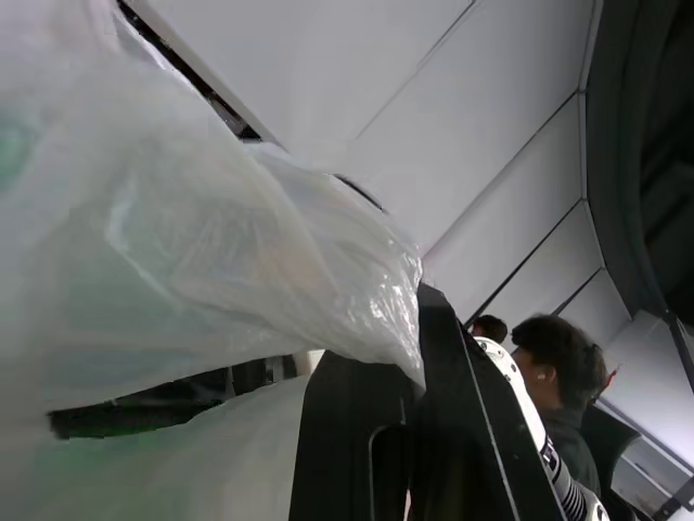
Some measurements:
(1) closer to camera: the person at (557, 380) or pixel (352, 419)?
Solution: pixel (352, 419)
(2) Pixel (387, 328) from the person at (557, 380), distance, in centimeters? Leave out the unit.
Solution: 102.3
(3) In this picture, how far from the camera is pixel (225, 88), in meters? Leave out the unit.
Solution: 0.950
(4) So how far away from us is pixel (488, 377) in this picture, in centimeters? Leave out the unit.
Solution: 6.4
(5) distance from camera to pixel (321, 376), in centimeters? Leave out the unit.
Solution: 6.6
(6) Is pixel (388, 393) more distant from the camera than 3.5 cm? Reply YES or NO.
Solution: YES
